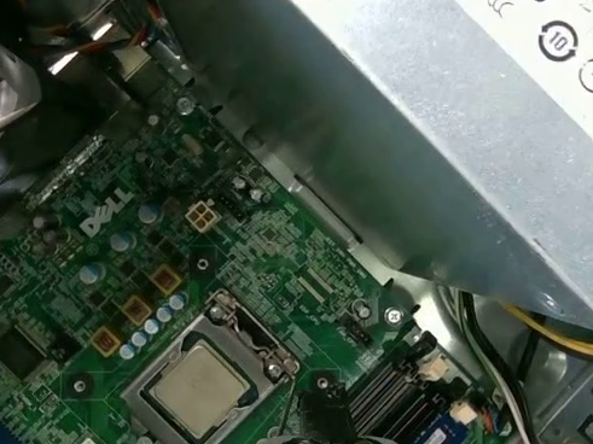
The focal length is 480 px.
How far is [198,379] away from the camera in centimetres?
20.5

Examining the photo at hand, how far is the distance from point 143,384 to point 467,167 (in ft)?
0.590

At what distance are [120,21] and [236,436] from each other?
0.178 metres

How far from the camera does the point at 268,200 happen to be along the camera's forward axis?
0.215m

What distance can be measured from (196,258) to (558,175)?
0.537 ft

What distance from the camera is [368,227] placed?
0.597 feet

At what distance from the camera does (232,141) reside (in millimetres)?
216

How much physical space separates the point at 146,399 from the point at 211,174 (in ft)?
0.337

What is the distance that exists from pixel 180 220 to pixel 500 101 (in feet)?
0.530

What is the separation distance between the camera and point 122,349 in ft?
0.661

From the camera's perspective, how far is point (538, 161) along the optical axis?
2.96 inches

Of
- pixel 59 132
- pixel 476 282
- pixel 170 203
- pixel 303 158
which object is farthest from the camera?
pixel 170 203

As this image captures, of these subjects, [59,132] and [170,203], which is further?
[170,203]

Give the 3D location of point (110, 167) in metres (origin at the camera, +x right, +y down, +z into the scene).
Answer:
(-0.083, -0.024, 0.211)

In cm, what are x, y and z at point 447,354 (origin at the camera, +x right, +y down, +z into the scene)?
(6.9, 6.1, 21.9)

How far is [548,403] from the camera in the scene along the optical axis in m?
0.229

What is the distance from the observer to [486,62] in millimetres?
75

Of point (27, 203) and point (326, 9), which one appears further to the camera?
point (27, 203)

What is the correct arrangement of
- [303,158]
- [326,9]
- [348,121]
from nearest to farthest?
[326,9] → [348,121] → [303,158]

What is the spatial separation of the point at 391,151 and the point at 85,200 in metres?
0.163

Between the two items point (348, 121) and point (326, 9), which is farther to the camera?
point (348, 121)

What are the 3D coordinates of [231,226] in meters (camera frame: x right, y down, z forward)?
(-0.029, 0.002, 0.214)

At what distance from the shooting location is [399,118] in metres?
0.077
